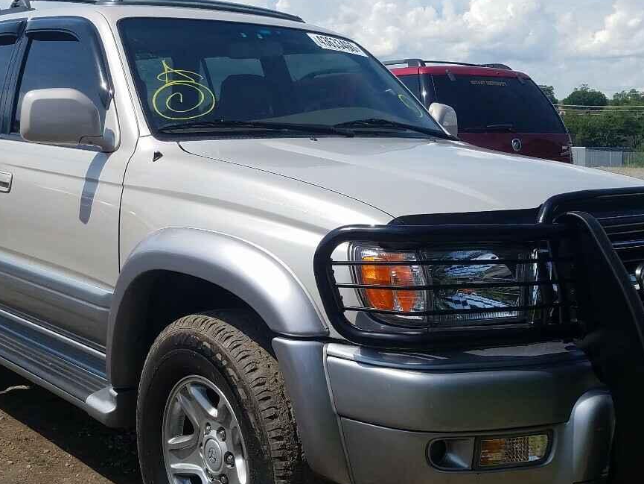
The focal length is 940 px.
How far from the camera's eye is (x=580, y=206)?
2789 millimetres

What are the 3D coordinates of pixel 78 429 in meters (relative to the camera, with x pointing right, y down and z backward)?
(-1.23, 0.94, -4.70)

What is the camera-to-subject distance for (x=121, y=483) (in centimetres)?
399

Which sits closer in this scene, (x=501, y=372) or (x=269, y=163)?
(x=501, y=372)

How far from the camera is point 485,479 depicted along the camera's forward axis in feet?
8.23

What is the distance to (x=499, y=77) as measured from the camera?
9.10 metres

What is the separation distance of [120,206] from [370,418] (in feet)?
4.66

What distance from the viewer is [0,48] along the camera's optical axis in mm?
4642

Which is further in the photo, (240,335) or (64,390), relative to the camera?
(64,390)

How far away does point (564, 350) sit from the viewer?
257 centimetres

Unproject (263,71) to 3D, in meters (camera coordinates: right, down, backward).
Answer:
(-0.25, -0.74, -4.07)

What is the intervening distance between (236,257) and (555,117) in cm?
710

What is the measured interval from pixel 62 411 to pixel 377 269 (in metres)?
3.01

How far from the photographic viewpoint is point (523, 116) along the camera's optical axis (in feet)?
29.6

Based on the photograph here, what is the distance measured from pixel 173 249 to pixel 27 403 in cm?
253

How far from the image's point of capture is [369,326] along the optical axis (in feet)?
8.28

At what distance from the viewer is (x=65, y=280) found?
376 cm

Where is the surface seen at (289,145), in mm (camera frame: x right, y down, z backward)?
(-123, -362, -3517)

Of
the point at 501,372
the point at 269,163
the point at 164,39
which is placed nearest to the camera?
the point at 501,372

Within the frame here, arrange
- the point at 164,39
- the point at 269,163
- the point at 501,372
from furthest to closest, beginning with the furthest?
the point at 164,39
the point at 269,163
the point at 501,372

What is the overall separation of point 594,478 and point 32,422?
3183mm

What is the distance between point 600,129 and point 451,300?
40.5m

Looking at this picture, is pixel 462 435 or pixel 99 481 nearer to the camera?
pixel 462 435
